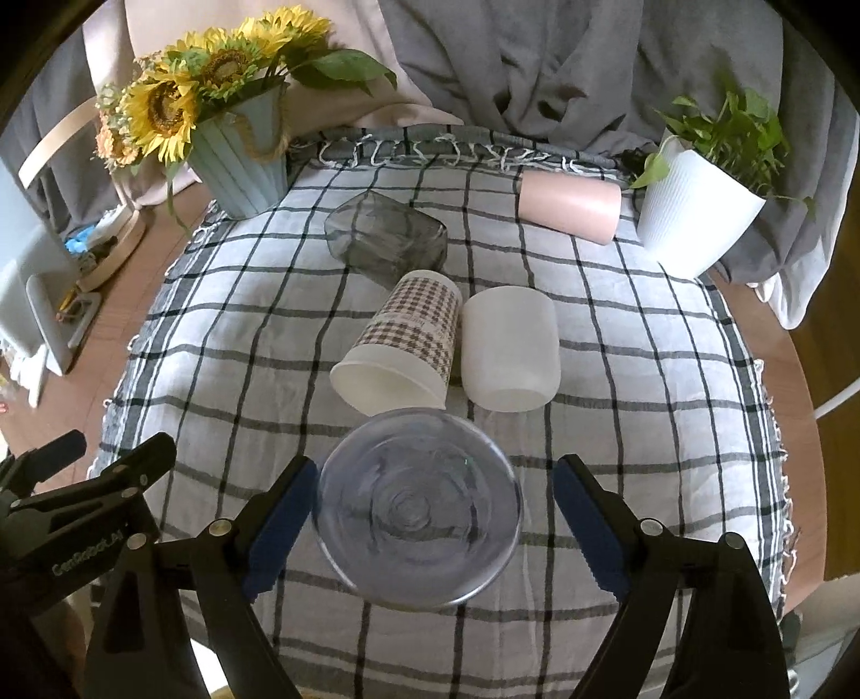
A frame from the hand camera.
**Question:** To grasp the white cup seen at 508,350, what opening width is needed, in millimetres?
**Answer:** About 62 millimetres.

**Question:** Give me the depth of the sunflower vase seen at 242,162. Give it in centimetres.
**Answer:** About 27 centimetres.

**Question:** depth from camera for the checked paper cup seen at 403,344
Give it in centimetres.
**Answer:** About 18 centimetres.

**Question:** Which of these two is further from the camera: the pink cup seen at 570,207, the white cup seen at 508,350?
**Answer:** The pink cup.

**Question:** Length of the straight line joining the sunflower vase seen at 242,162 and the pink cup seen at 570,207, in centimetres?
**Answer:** About 36 centimetres.

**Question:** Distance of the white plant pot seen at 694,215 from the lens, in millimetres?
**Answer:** About 236 millimetres.

